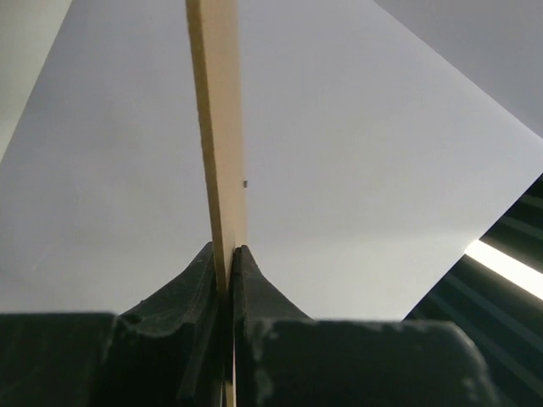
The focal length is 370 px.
1. Of point (488, 301) and point (149, 242), which sits deeper in the scene?
point (488, 301)
2. Is point (538, 208) or is point (333, 315) the farther one from the camera?
point (538, 208)
3. Which is nearer in depth, point (518, 136) or point (47, 106)?
point (47, 106)
4. What's the distance from my viewpoint to point (120, 287)?
0.692 meters
